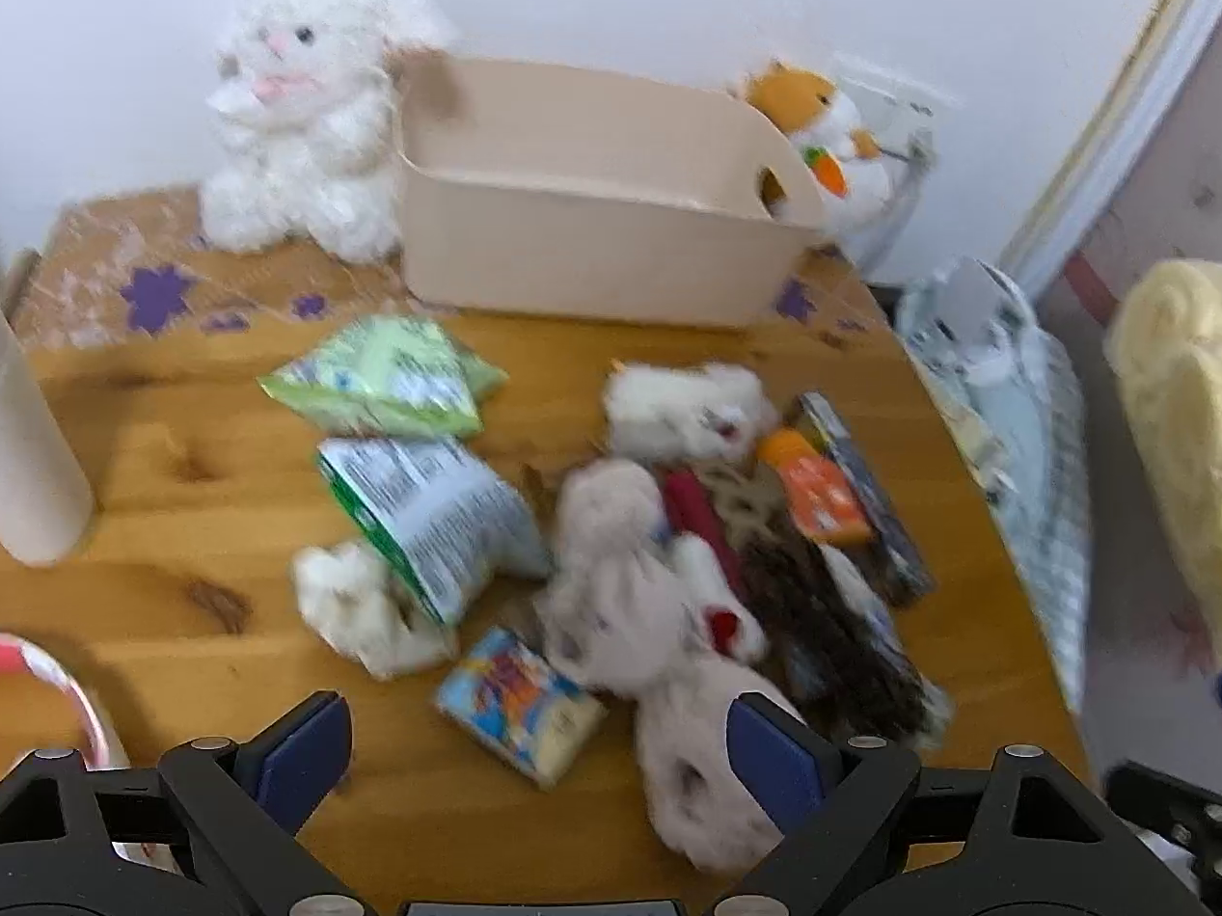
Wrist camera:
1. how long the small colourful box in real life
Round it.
7 centimetres.
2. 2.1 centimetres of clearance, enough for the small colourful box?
No.
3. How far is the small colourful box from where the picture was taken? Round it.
35 centimetres.
